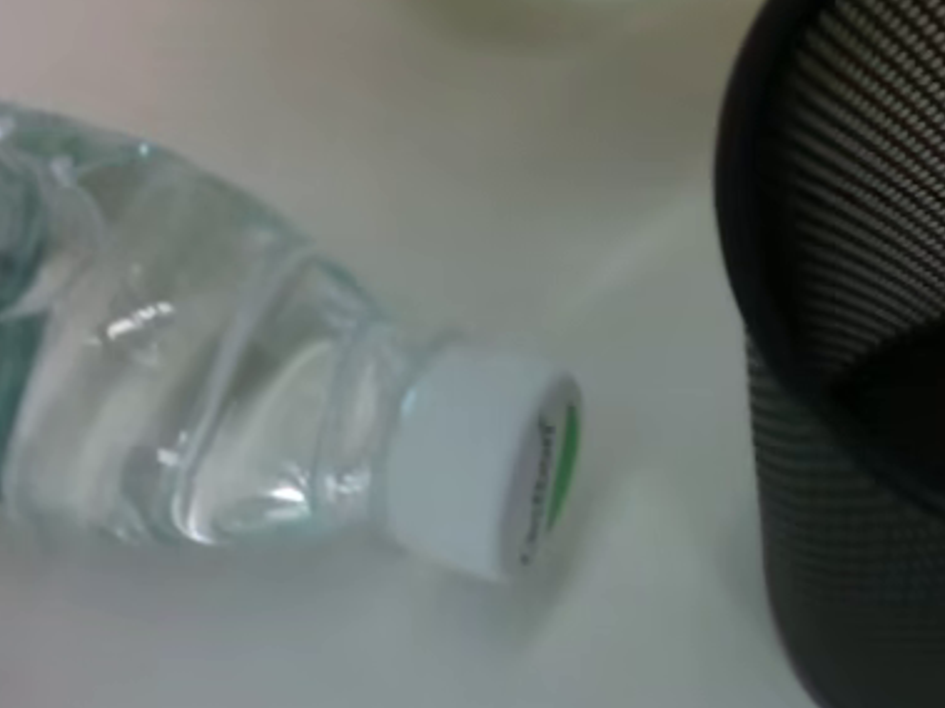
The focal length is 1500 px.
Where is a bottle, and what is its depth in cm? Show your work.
Location: (91, 340)
Opposite edges: (140, 541), (226, 185)
Span in the image = sqrt((226 - 140)**2 + (541 - 185)**2) = 366 px
Real span ~ 5.3 cm
Distance = focal length * real span / span in the image = 1500 * 5.3 / 366 = 21.7 cm
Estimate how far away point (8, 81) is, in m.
0.292
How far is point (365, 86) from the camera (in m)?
0.283
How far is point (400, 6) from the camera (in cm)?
28.9
